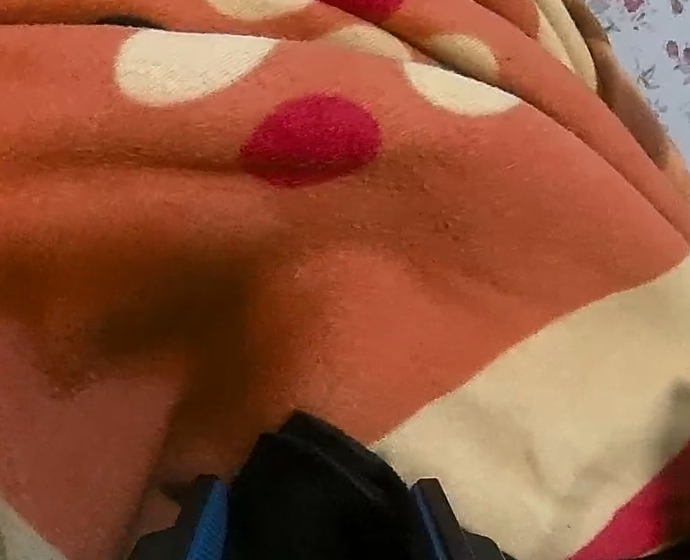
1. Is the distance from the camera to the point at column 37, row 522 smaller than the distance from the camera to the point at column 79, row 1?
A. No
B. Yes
B
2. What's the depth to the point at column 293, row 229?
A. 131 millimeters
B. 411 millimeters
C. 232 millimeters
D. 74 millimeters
A
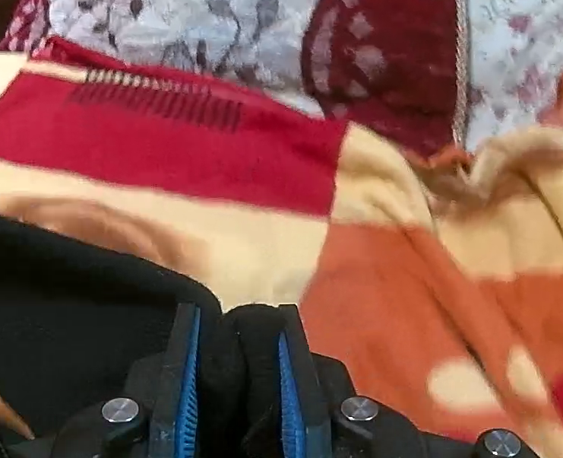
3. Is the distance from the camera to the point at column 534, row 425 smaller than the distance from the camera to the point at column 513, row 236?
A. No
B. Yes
B
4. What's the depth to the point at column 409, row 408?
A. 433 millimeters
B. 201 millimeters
B
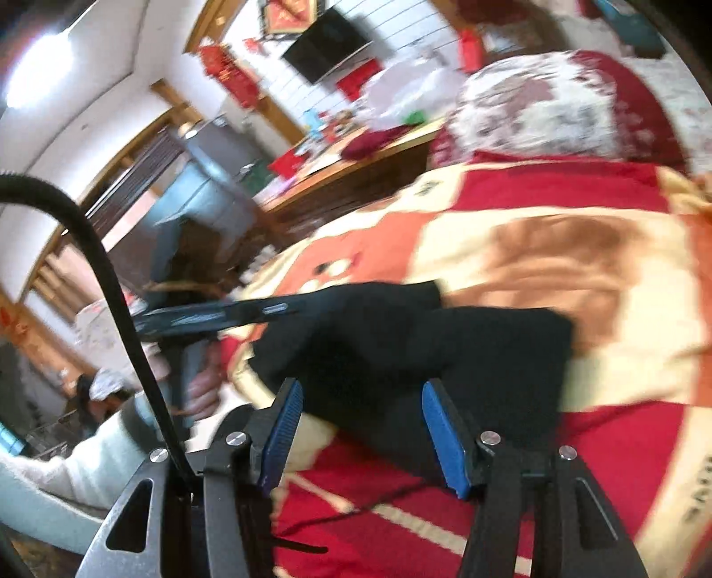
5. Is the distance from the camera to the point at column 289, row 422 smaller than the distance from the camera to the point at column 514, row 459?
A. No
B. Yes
A
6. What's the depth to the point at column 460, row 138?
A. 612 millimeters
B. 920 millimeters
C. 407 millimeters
C
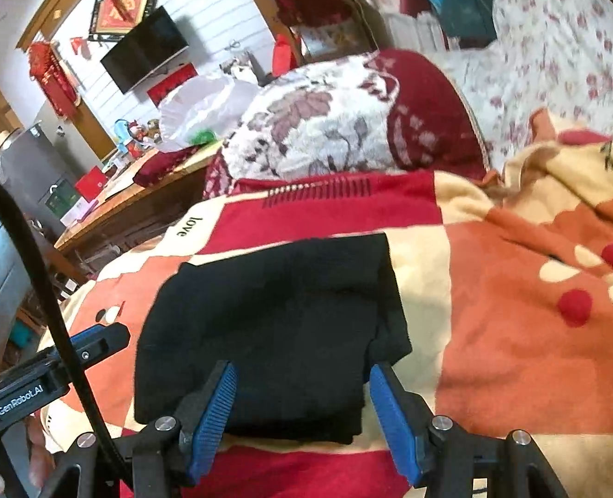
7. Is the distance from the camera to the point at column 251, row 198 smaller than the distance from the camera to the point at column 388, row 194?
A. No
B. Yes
A
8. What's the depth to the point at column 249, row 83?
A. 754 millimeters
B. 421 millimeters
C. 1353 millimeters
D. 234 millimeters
A
